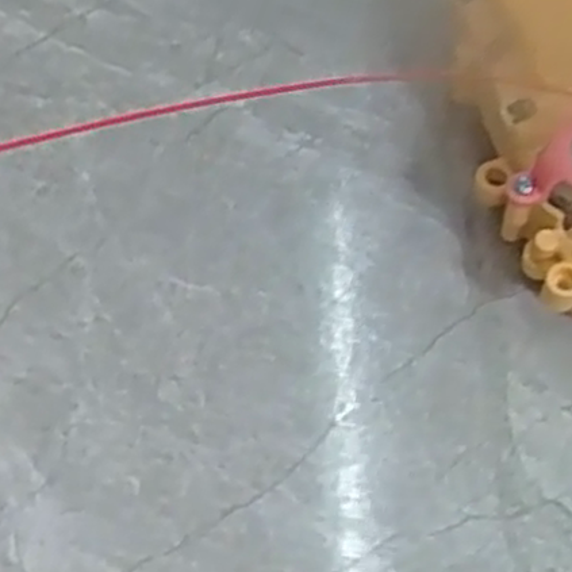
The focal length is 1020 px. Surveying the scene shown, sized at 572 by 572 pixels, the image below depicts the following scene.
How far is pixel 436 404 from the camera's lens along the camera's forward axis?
232mm

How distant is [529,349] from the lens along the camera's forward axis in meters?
0.237

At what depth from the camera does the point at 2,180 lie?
0.251 metres

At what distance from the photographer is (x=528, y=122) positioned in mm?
228

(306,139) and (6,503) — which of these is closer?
(6,503)

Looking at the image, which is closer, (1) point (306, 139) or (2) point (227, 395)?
(2) point (227, 395)

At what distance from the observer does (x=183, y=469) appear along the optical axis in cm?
22.6

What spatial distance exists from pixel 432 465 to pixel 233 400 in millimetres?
48

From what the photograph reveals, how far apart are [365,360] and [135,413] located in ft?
0.178

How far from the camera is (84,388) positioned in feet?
0.764

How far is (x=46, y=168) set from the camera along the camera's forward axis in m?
0.251

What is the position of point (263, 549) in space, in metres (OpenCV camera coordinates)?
(-0.005, 0.058, 0.219)

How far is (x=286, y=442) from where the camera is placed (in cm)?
22.8

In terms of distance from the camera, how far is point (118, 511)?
8.83 inches

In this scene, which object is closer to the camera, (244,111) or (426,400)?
(426,400)

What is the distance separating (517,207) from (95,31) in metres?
0.119

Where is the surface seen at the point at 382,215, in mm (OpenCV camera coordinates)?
(23, -17, 247)

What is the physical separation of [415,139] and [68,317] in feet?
0.312

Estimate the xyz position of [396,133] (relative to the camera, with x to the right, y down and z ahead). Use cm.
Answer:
(2.8, -3.8, 25.7)

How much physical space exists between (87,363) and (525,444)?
10.2 cm

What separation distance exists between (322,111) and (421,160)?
2.8 cm
